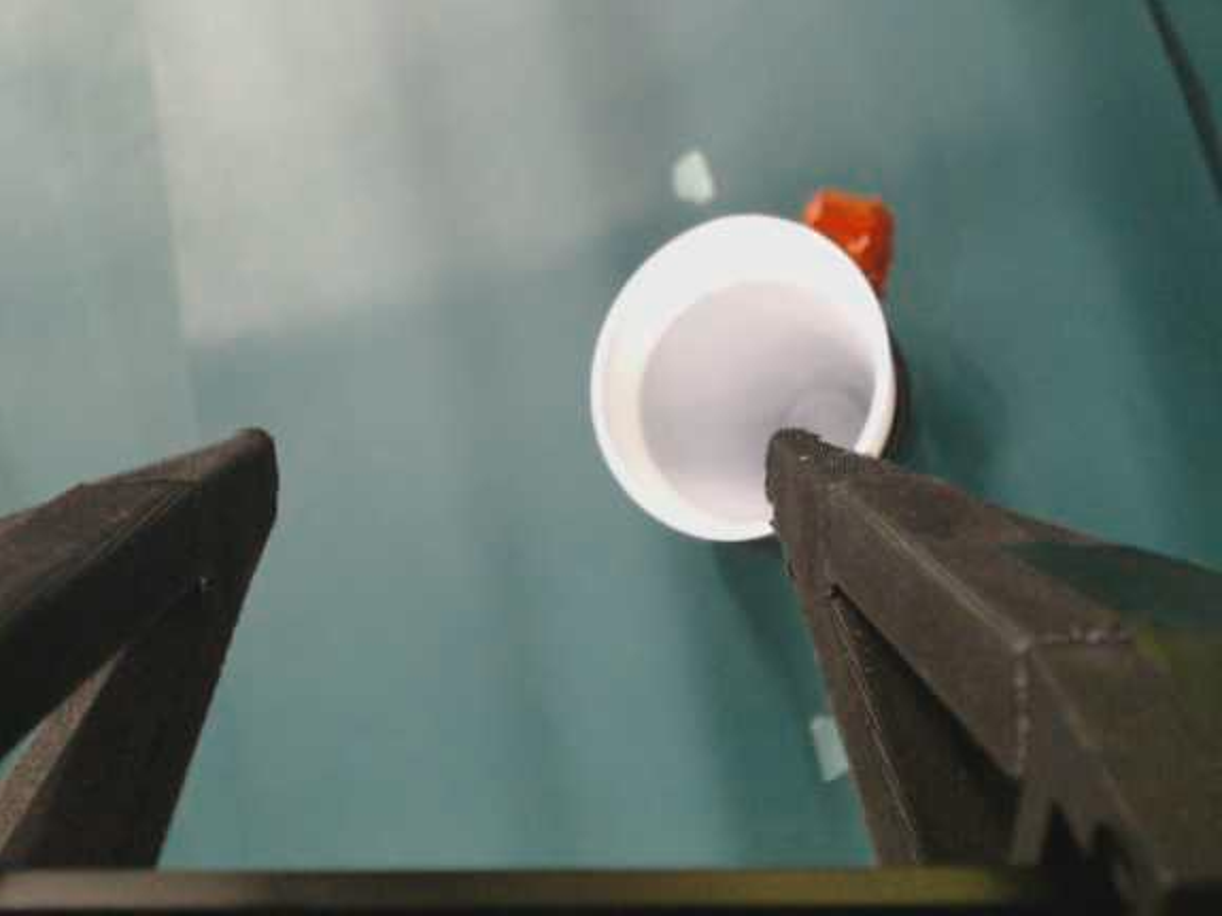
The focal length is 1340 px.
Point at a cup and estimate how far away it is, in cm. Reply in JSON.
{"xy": [747, 330], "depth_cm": 38.2}
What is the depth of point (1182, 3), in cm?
41.6
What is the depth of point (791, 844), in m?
0.39
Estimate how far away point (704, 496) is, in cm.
36.7
